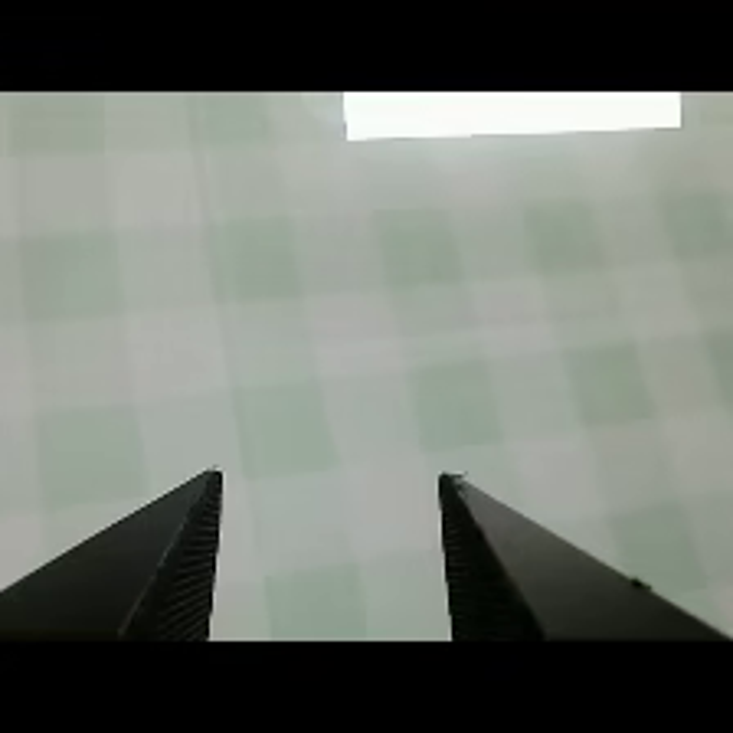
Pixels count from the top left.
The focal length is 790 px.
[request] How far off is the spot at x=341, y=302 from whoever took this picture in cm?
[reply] roughly 35.3 centimeters
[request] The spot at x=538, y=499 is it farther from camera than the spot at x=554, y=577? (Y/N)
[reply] Y
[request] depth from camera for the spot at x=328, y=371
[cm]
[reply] roughly 34.2 centimeters
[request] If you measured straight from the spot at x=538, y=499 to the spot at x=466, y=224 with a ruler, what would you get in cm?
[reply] roughly 13.4 centimeters
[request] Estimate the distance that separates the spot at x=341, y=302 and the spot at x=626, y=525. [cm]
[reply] roughly 16.1 centimeters
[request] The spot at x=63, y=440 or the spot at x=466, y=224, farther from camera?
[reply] the spot at x=466, y=224
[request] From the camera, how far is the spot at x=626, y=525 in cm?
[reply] roughly 35.0 centimeters
